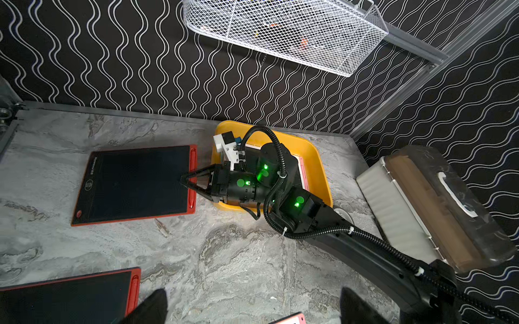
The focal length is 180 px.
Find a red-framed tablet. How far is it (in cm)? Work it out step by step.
Pixel: (132, 188)
Edges: (131, 149), (136, 219)
Apparent size = √((136 − 131)² + (219 − 149)²) = 70 px
Real size ≈ 15.0 cm
Distance from the camera = focal length × real size / apparent size = 180 × 15.0 / 70 = 38.6 cm
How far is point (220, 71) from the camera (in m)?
0.519
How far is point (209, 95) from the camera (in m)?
0.572
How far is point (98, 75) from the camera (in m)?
0.465
